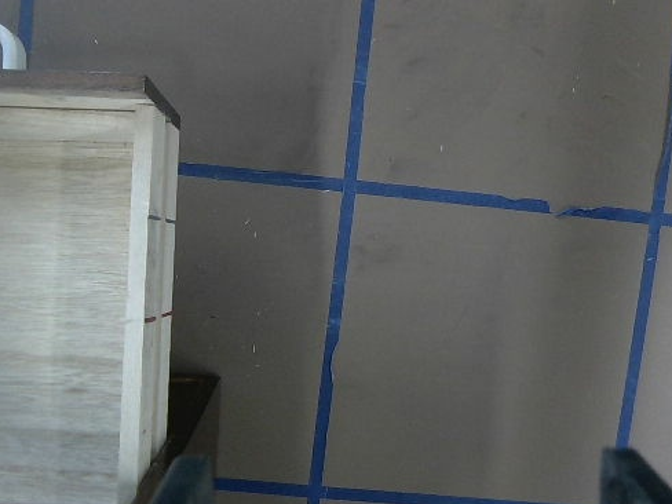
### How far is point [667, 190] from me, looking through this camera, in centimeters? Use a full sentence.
The camera sees point [667, 190] at a depth of 48.3 cm.

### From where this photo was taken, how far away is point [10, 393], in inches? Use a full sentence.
Point [10, 393] lies at roughly 14.2 in from the camera.

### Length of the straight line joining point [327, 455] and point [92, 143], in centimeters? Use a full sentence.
Measured in 3D, the distance from point [327, 455] to point [92, 143] is 28.9 cm.

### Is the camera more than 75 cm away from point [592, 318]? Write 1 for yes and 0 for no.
0

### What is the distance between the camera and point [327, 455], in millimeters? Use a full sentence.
In camera coordinates, point [327, 455] has a depth of 501 mm.

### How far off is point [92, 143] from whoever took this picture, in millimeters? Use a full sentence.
Point [92, 143] sits 366 mm from the camera.

